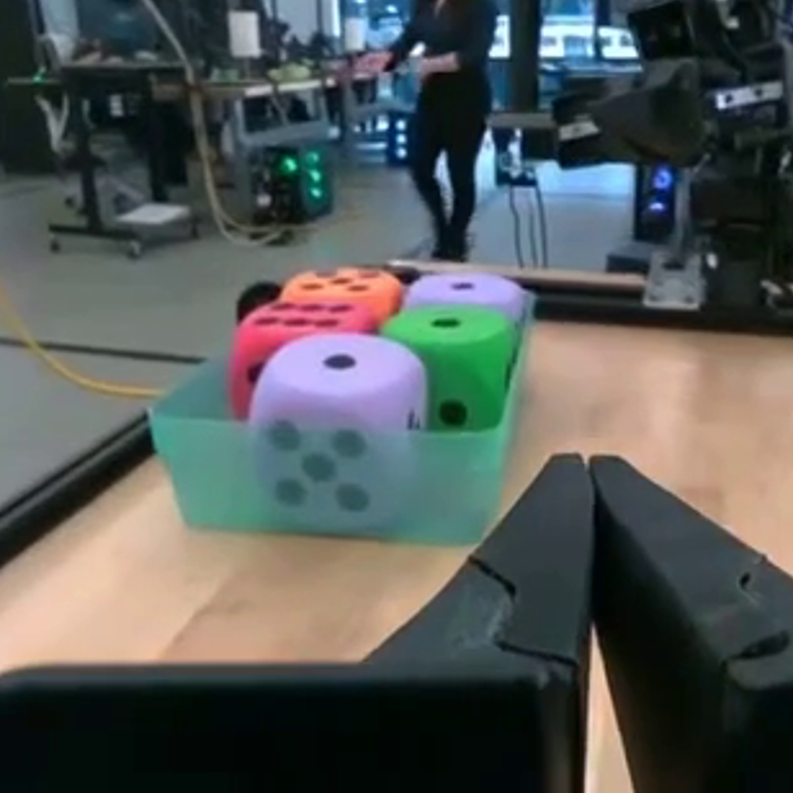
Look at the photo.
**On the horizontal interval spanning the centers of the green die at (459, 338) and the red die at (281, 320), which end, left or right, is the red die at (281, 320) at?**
left

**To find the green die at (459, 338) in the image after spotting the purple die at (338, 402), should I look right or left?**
right

